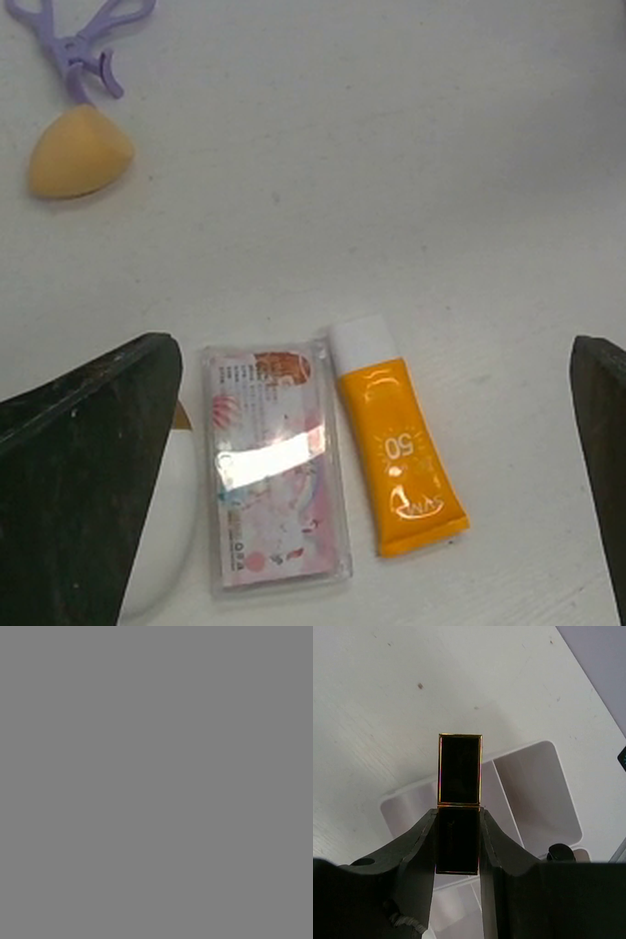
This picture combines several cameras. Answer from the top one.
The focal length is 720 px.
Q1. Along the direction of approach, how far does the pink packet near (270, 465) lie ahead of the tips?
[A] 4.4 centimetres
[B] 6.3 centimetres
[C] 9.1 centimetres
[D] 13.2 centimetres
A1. [B] 6.3 centimetres

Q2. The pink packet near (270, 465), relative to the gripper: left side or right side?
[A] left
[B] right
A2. [A] left

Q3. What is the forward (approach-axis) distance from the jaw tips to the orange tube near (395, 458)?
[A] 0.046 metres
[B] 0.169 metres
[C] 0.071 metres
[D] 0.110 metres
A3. [C] 0.071 metres

